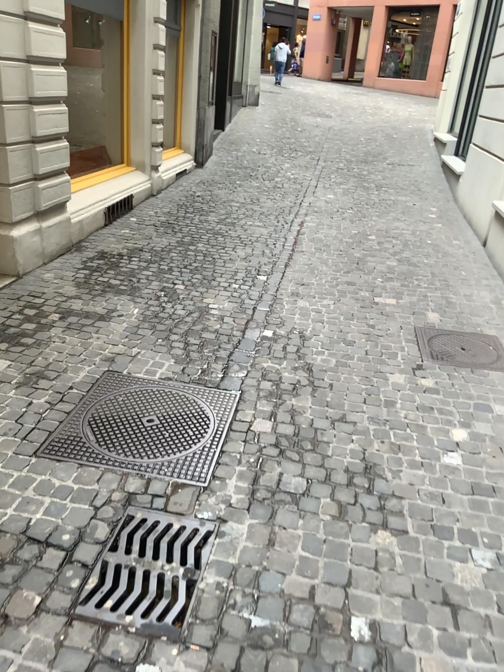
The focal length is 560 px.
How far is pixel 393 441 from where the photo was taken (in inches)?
111

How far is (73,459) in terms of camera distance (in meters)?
2.51

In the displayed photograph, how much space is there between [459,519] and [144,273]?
10.4 feet

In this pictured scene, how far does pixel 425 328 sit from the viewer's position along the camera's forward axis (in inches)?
161

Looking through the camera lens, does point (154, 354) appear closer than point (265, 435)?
No

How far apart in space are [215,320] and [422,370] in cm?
146

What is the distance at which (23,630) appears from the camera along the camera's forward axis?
5.74 ft

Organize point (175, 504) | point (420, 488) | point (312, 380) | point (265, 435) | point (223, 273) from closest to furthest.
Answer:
point (175, 504) < point (420, 488) < point (265, 435) < point (312, 380) < point (223, 273)

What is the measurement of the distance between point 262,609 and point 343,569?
0.36 meters

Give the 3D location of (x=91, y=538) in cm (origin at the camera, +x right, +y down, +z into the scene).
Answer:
(-61, 80, 212)

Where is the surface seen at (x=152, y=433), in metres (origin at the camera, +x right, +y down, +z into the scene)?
(-0.49, 0.52, 2.75)

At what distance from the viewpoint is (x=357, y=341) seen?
3.84 m

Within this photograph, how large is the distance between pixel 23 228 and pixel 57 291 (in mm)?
612

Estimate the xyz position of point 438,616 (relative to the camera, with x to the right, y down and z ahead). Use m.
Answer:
(0.64, 0.98, 1.90)

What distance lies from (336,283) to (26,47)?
300 cm

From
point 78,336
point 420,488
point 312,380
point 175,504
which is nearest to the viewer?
point 175,504

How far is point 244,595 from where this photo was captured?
1929 millimetres

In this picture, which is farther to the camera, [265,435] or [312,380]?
[312,380]

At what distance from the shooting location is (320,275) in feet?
16.3

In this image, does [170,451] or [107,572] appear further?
[170,451]

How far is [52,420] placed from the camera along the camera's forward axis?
9.03 ft

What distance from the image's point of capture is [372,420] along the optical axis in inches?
118

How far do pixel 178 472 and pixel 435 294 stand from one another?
3075 mm
